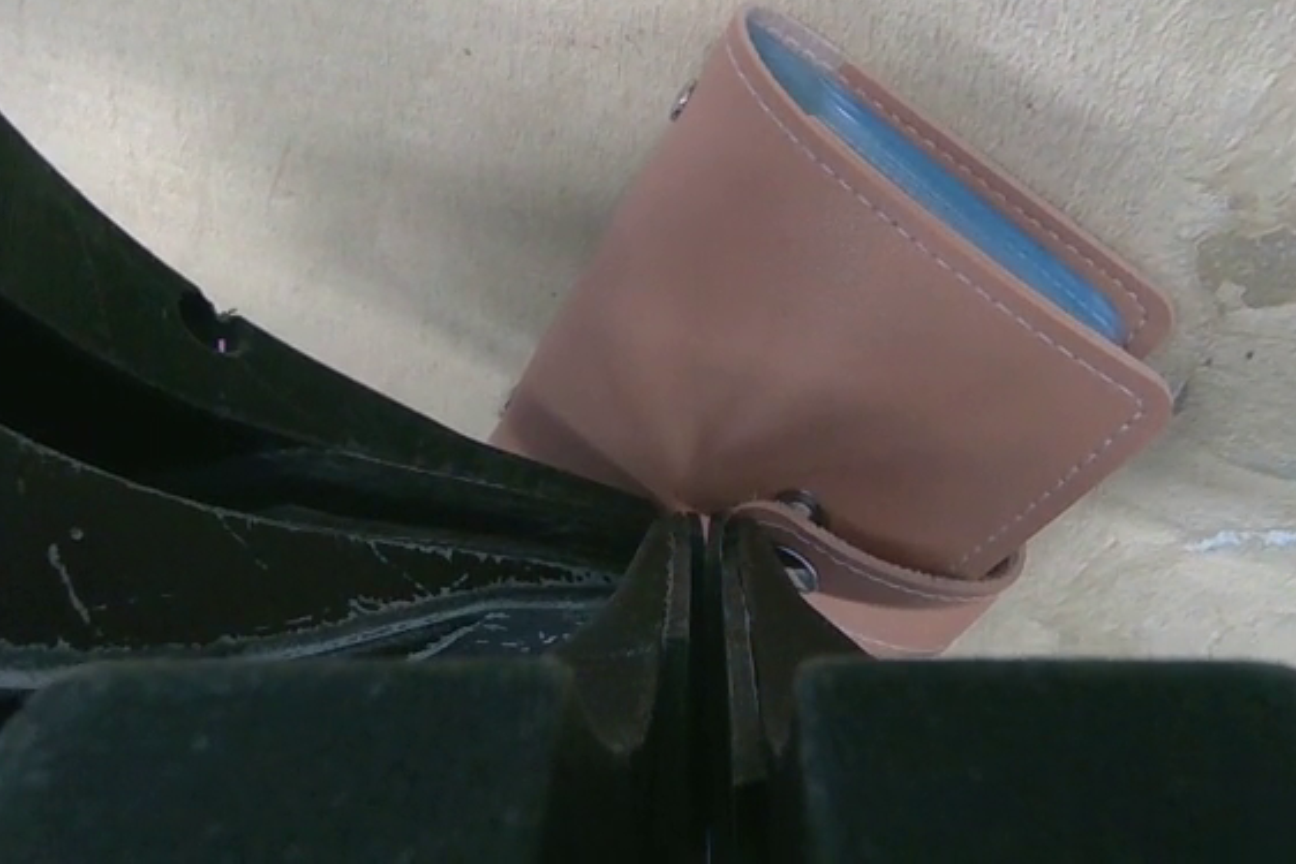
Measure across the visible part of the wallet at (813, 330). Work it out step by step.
Actual span: about 7.8 cm
Opposite edges: (612, 214), (1089, 489)
Span in pixels = sqrt((1089 - 612)^2 + (489 - 214)^2) = 551 px
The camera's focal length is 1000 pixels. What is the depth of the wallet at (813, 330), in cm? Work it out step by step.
Depth = focal length * actual span / span in pixels = 1000 * 7.8 / 551 = 14.2 cm
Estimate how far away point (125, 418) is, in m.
0.100
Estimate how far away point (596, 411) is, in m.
0.163
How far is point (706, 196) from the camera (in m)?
0.136
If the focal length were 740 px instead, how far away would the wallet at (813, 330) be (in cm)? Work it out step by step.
Depth = focal length * actual span / span in pixels = 740 * 7.8 / 551 = 10.5 cm
